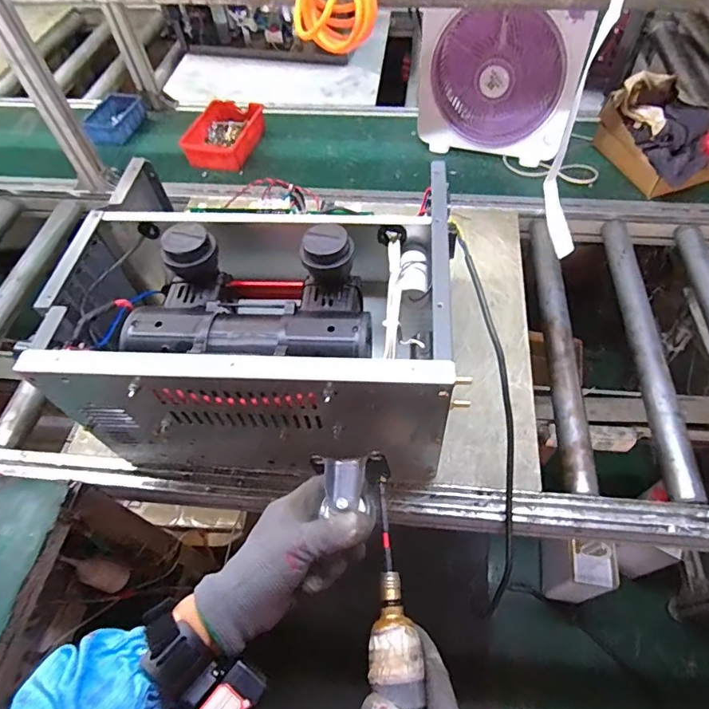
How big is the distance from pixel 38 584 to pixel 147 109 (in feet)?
3.666

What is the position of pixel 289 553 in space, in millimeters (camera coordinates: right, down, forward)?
(-49, 154, 369)

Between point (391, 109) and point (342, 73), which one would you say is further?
point (342, 73)

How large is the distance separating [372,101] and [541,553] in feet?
4.315

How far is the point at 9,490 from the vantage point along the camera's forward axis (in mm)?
703

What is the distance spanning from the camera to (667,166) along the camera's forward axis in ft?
2.980

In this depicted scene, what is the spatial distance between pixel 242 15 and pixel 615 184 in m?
1.113

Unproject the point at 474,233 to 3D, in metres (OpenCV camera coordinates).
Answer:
(0.245, -0.244, 0.947)

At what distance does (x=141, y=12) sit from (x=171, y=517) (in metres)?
1.536

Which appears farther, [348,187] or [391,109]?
[391,109]

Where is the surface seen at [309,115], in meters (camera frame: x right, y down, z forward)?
(-0.109, -0.613, 1.244)

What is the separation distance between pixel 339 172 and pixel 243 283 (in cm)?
56.2

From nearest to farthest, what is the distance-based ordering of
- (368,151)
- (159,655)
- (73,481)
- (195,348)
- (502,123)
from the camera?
(159,655) → (195,348) → (73,481) → (502,123) → (368,151)

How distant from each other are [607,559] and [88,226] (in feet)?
3.911

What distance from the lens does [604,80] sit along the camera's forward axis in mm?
1136

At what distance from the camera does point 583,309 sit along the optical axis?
1.805m

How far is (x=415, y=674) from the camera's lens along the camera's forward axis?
35.6 centimetres

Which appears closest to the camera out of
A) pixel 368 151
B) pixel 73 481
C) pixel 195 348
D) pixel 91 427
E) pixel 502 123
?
pixel 195 348

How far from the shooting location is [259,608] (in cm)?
36.1

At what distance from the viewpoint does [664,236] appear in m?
0.964

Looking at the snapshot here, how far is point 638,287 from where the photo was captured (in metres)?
0.870

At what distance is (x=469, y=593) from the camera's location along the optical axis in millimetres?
1237

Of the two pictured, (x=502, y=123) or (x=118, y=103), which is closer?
(x=502, y=123)
